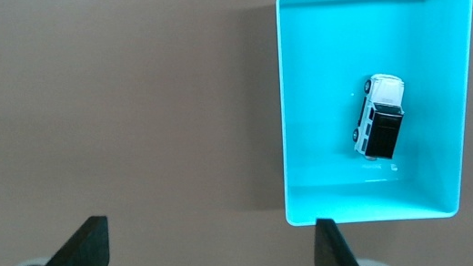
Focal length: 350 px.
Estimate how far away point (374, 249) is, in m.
0.61
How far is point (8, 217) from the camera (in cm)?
61.7
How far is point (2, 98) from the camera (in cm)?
57.3
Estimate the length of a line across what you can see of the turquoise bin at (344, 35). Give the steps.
Physical size ≈ 25.5 cm
Edge pixels: (281, 106), (465, 97)
Size in the image = sqrt((465 - 281)^2 + (106 - 97)^2) = 184 px
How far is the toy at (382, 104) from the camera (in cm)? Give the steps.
Physical size ≈ 13.0 cm
Edge pixels: (370, 158), (389, 75)
Size in the image = sqrt((389 - 370)^2 + (158 - 75)^2) = 85 px
Distance = focal length * physical size / size in the image = 350 * 13.0 / 85 = 53.5 cm
